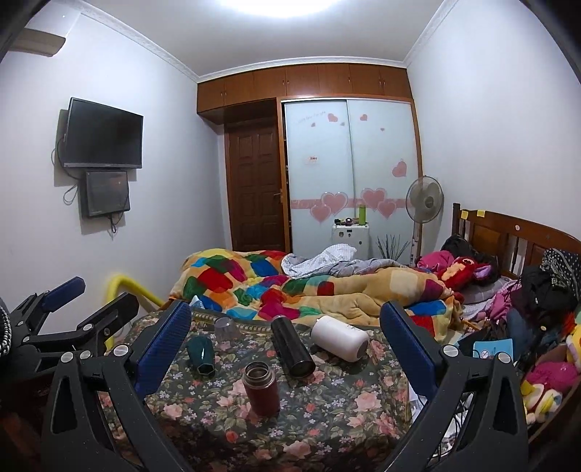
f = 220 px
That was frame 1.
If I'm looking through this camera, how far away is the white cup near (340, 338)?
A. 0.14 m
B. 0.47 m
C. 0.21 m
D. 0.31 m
B
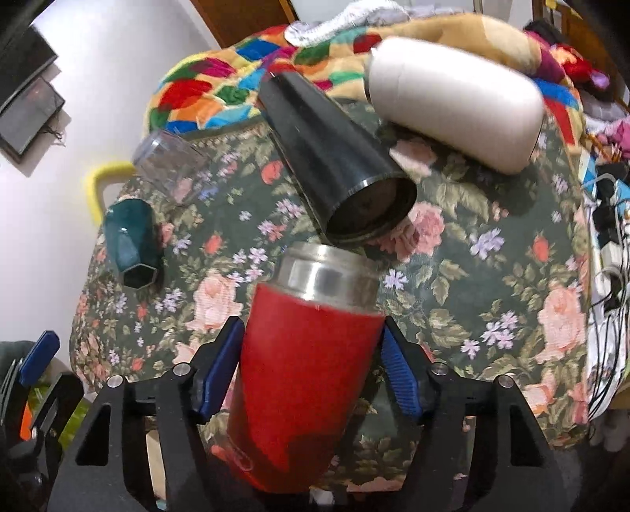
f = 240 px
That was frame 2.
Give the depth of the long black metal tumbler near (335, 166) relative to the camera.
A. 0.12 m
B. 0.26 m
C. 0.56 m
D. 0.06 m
A
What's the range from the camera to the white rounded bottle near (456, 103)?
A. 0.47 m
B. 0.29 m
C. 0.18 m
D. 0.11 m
D
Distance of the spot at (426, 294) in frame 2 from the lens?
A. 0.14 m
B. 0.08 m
A
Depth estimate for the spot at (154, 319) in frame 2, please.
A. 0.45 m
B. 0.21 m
B
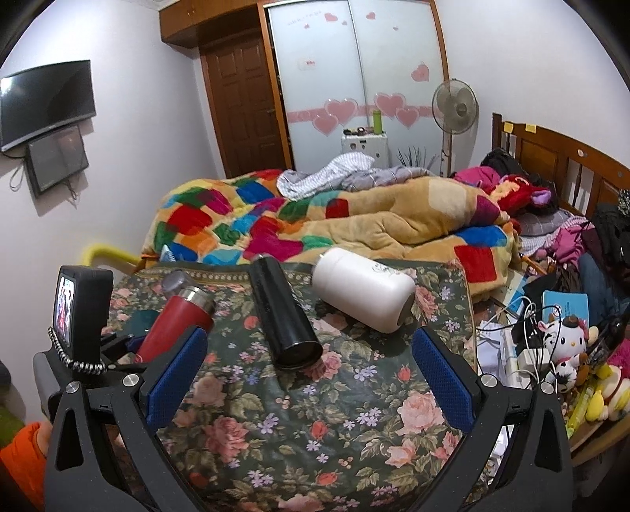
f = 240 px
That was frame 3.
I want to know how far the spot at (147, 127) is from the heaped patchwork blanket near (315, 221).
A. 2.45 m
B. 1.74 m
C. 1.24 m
B
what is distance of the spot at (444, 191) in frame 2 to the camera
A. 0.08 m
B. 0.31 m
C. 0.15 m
C
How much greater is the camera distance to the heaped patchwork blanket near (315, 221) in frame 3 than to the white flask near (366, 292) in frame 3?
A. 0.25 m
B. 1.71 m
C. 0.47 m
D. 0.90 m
C
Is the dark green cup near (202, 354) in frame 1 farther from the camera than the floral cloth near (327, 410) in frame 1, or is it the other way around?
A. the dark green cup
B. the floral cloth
A
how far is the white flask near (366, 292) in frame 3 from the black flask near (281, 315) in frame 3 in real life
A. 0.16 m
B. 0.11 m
B
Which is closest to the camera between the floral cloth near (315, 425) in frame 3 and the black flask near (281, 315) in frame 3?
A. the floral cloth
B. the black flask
A
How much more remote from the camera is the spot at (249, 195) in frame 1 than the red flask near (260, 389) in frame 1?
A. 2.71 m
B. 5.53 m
A
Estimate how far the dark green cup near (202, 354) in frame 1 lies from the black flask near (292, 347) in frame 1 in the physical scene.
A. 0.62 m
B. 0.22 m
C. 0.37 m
B
